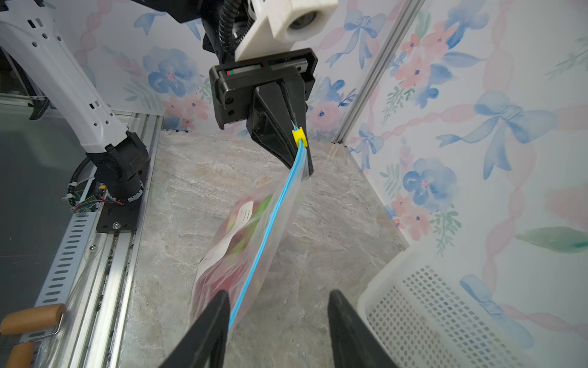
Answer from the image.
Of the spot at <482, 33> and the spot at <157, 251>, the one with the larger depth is the spot at <482, 33>.
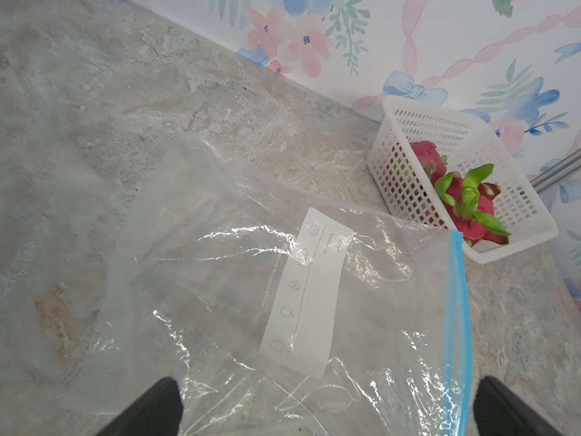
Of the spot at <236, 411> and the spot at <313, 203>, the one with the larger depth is the spot at <313, 203>.
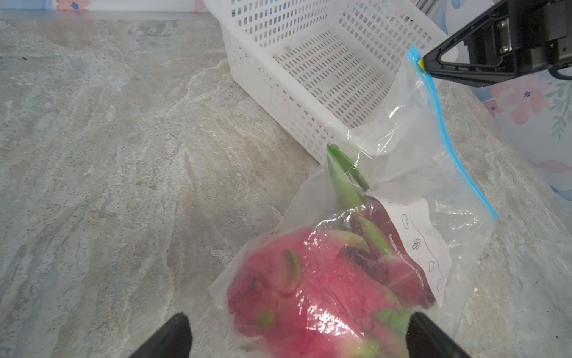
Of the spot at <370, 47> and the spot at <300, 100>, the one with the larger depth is the spot at <370, 47>.
